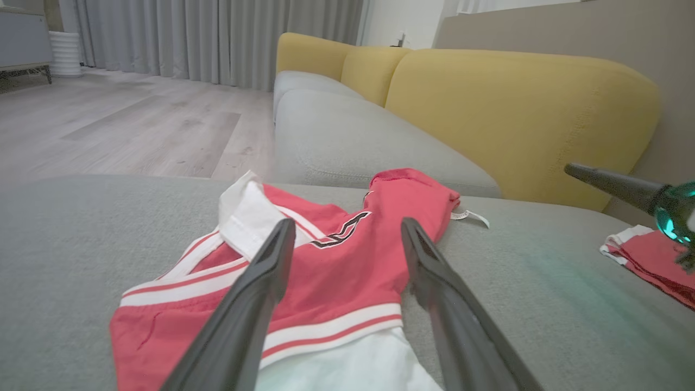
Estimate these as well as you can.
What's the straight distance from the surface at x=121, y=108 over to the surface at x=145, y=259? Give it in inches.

Somewhere around 82.9 in.

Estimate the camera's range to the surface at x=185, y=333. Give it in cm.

Its depth is about 14.8 cm.

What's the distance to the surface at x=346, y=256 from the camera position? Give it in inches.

It's 7.8 in away.

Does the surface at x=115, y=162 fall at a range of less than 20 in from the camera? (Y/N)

N

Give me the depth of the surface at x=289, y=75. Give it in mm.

Maybe 2029 mm.

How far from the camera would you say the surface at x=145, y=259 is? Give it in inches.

Somewhere near 8.0 in.

